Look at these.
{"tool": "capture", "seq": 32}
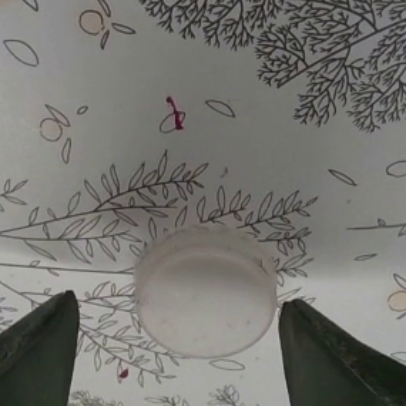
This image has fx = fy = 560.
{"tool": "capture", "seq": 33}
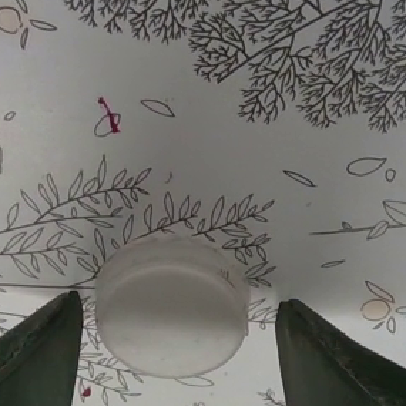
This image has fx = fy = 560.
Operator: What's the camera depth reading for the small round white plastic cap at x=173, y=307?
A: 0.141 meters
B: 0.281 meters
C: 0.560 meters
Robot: A
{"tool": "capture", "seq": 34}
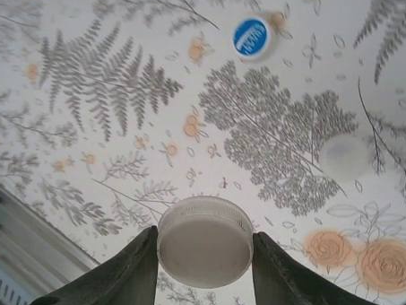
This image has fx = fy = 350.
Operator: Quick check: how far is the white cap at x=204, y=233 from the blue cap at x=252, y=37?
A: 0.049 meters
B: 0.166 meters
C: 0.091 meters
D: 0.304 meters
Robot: B
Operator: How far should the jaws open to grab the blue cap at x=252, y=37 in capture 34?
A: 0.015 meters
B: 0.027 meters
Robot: B
